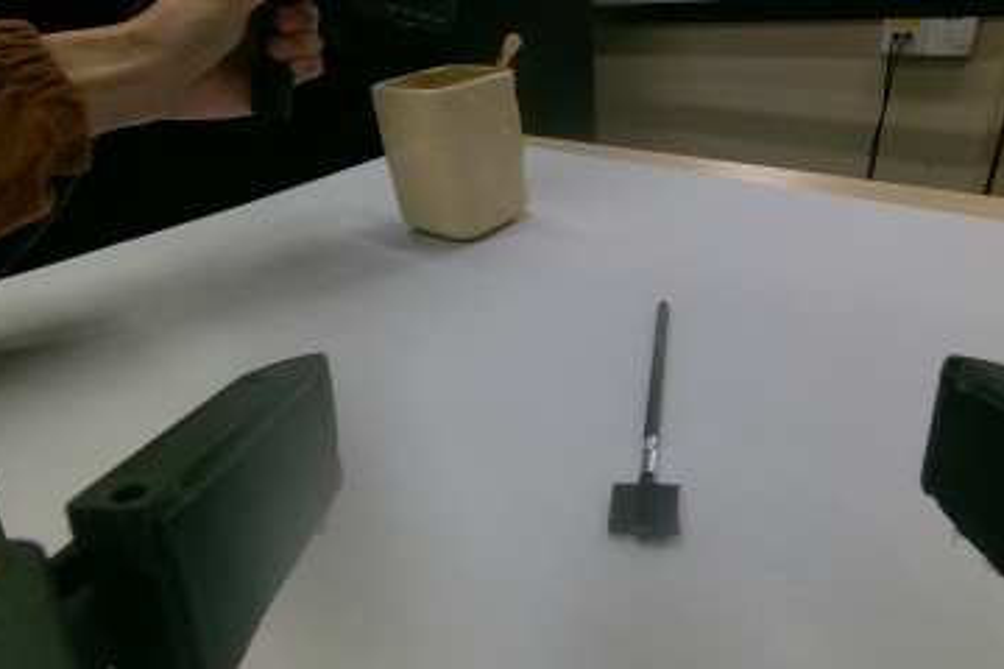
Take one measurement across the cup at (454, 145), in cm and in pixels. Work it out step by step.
Real span ≈ 9.7 cm
Edges: (389, 162), (519, 130)
Apparent span = √((519 - 389)² + (162 - 130)²) = 134 px
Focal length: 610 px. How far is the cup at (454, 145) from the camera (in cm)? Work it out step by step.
Depth = focal length · real span / apparent span = 610 · 9.7 / 134 = 44.2 cm
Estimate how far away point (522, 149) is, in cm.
45.1
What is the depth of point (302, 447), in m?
0.08
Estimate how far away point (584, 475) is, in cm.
24.2
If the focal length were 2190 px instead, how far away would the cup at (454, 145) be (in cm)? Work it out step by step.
Depth = focal length · real span / apparent span = 2190 · 9.7 / 134 = 158.5 cm
